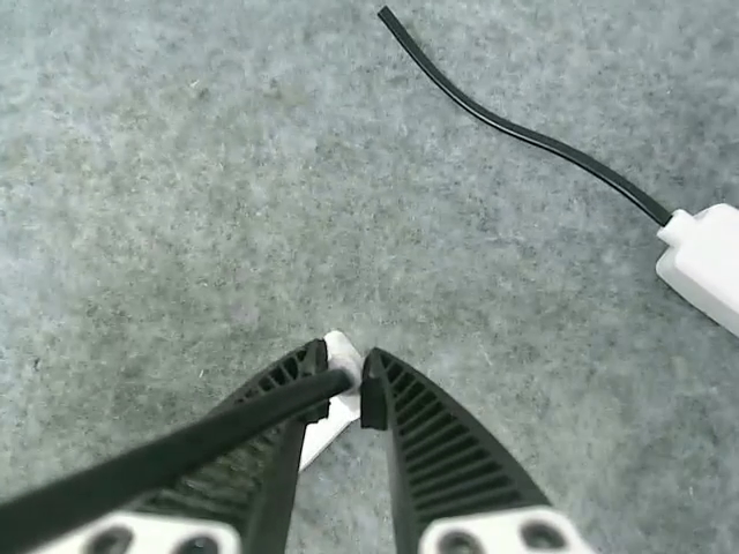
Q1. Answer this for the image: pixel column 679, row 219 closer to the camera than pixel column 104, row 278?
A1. Yes.

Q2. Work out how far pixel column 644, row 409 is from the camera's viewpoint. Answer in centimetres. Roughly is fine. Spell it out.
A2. Eighteen centimetres.

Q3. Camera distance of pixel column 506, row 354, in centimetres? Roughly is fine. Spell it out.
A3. Nineteen centimetres.

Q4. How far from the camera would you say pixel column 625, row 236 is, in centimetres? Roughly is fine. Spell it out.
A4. Nineteen centimetres.

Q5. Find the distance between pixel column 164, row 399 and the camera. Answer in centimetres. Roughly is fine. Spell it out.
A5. Twenty centimetres.

